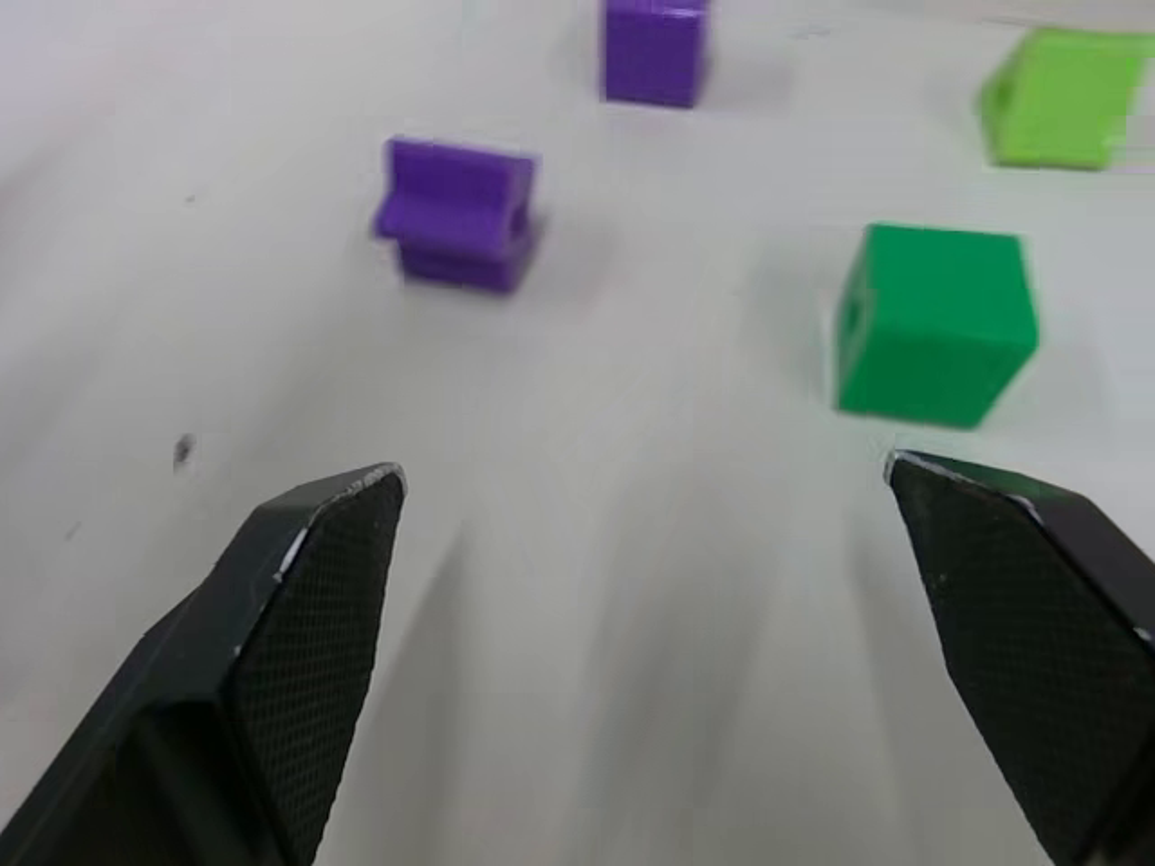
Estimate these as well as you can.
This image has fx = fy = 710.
**Estimate the dark green block's real width, not how big it looks in the image.**
1.5 in

**From where this photo was taken, how far away is the dark green block?**
4.9 in

